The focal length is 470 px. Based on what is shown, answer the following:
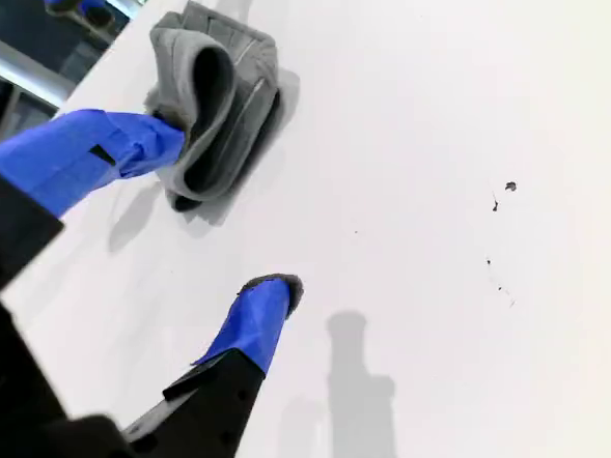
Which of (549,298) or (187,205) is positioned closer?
(549,298)

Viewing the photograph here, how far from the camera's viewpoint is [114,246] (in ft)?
1.03

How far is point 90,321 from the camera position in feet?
0.99

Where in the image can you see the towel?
(225, 95)

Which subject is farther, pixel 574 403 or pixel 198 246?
pixel 198 246

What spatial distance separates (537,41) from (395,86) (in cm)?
5.5

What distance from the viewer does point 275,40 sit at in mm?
275

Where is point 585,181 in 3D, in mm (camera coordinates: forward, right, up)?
(130, 78, 13)

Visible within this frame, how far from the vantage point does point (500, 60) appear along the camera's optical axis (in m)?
0.16

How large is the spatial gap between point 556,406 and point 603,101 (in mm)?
87

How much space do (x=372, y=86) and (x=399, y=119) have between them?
0.03 m

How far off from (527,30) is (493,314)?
9.9cm

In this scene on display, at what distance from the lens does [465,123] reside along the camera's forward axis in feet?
0.54

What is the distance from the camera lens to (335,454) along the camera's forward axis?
0.503ft

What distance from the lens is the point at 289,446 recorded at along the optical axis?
6.56 inches

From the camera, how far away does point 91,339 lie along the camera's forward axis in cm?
29.2

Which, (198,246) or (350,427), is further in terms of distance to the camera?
(198,246)

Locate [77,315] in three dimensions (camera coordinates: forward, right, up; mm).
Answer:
(317, -152, -58)
